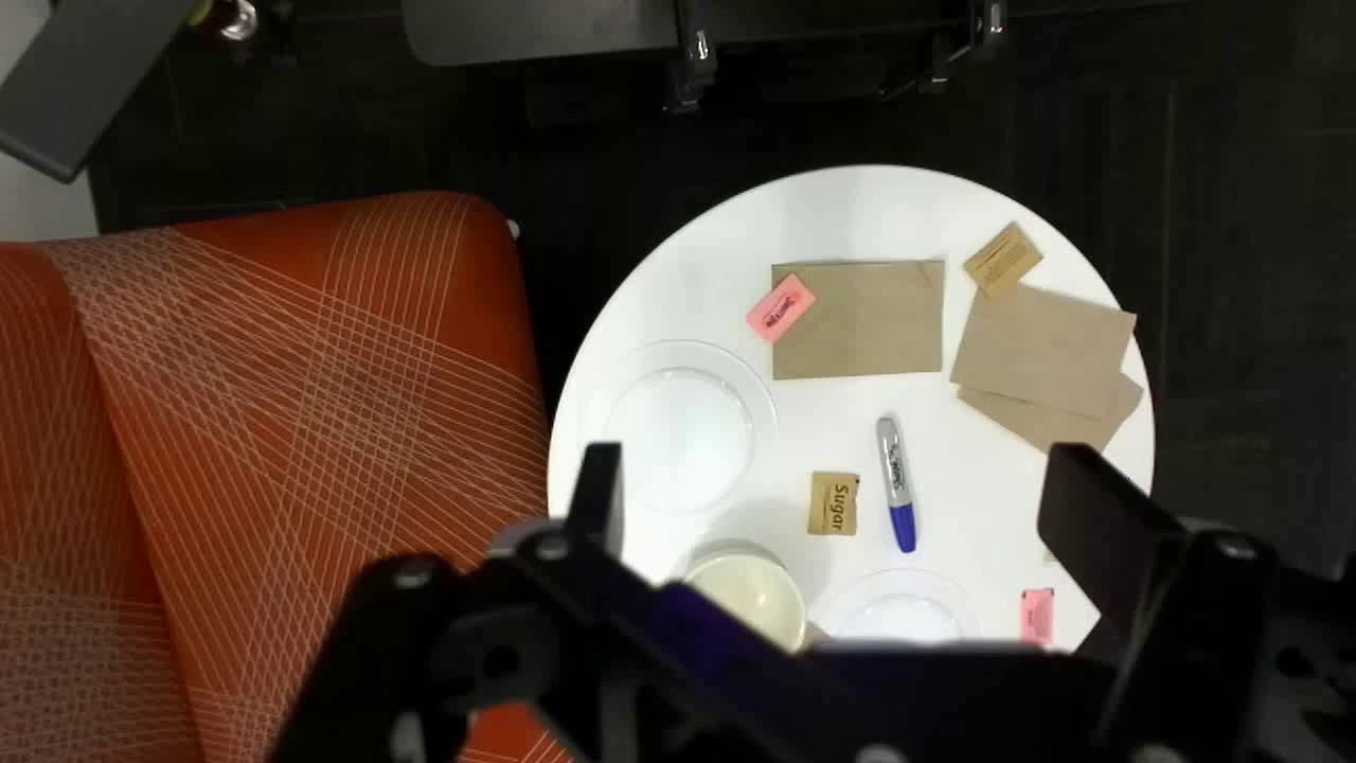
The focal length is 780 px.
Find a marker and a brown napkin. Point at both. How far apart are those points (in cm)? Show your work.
Marker: pixel (887, 432), depth ≈ 73.5 cm
Brown napkin: pixel (869, 332), depth ≈ 71.9 cm
Offset in the image plane ≈ 9.6 cm
Depth offset = 73.5 - 71.9 = 1.6 cm
Straight-line distance = sqrt(offset in the image plane^2 + depth offset^2) = sqrt(9.6^2 + 1.6^2) = 9.7 cm
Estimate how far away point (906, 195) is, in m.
0.697
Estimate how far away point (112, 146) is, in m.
1.266
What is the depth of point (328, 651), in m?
0.093
